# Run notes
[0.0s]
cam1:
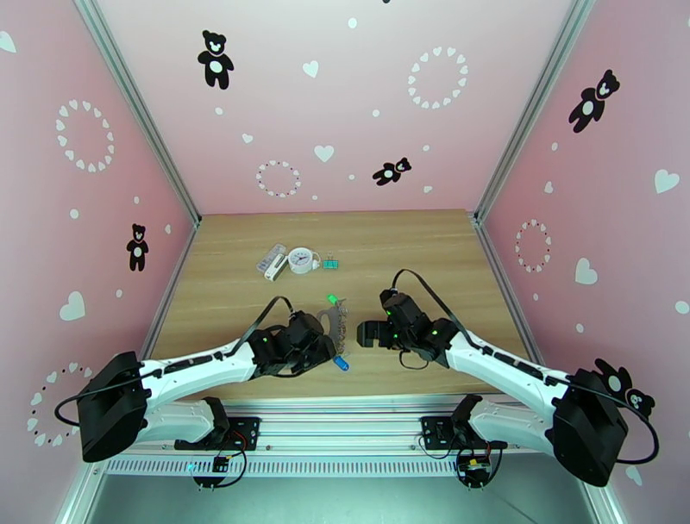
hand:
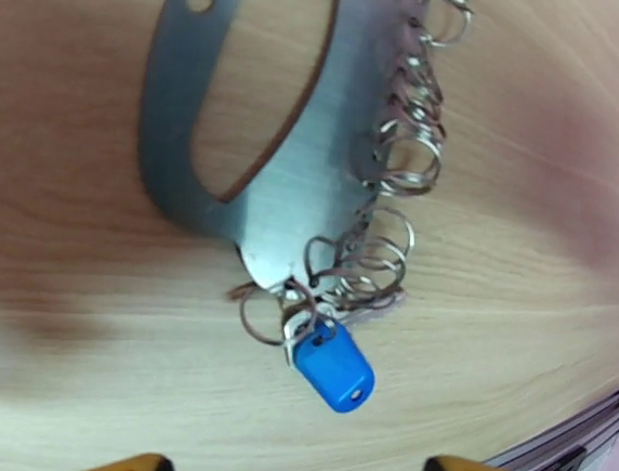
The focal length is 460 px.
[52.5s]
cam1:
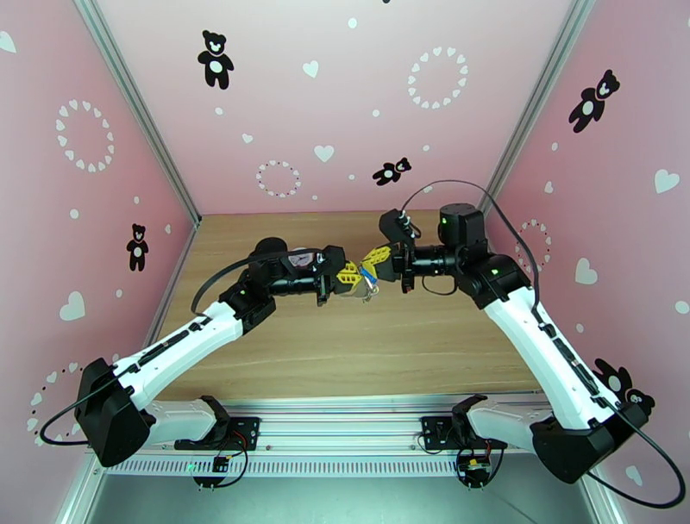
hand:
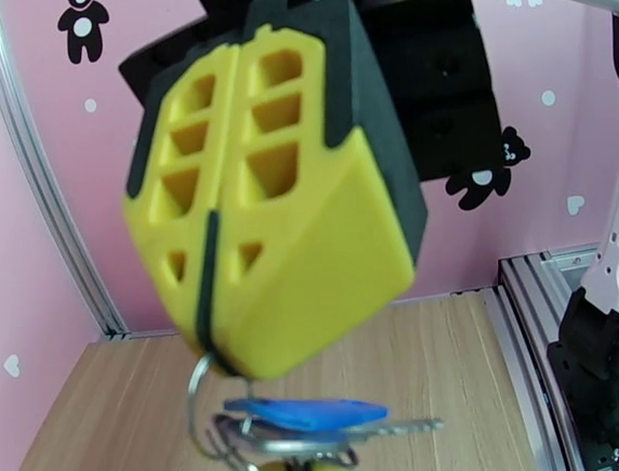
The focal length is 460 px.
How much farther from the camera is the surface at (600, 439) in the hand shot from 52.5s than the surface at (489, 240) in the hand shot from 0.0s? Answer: 17.1 centimeters
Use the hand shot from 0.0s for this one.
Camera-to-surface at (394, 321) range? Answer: about 17.1 centimeters
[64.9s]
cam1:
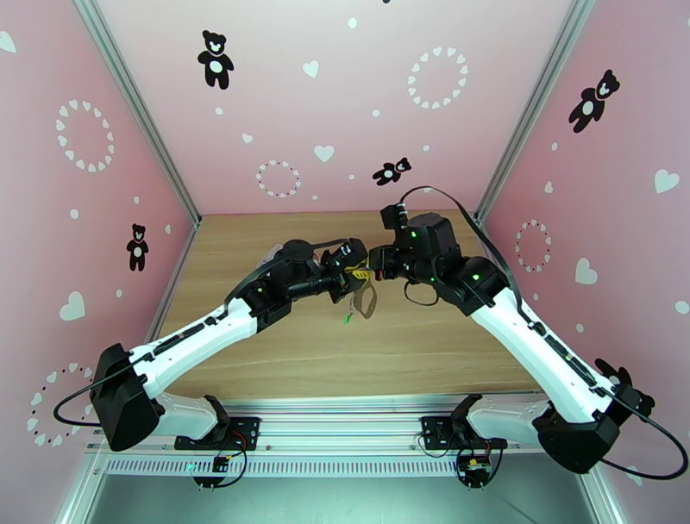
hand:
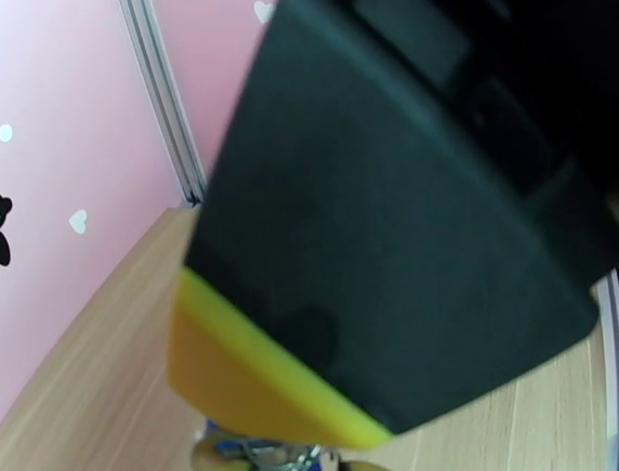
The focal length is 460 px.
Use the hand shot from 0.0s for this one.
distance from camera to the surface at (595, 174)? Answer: about 24.1 centimeters
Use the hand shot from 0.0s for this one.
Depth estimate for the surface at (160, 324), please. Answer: about 12.3 centimeters
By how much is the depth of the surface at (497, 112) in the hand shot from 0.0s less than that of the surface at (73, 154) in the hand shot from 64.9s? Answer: 41.1 centimeters
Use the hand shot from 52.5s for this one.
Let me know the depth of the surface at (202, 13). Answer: about 55.9 centimeters
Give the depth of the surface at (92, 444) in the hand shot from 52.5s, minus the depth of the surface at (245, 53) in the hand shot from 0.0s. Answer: 41.6 centimeters
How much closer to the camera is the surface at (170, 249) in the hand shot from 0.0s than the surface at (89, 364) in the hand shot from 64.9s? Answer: 40.6 centimeters
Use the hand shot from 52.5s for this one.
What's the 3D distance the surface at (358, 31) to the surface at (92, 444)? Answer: about 64.5 centimeters
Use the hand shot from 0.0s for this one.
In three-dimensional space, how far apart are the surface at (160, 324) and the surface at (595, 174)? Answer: about 26.1 centimeters
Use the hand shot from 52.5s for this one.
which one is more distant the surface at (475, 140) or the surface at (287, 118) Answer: the surface at (475, 140)
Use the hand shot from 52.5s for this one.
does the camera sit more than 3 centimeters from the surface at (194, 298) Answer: yes
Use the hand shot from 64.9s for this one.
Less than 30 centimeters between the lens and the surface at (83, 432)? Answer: no
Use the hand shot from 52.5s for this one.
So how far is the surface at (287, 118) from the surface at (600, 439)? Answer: about 48.1 centimeters
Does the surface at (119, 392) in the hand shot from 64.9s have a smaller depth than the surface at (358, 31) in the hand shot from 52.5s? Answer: no
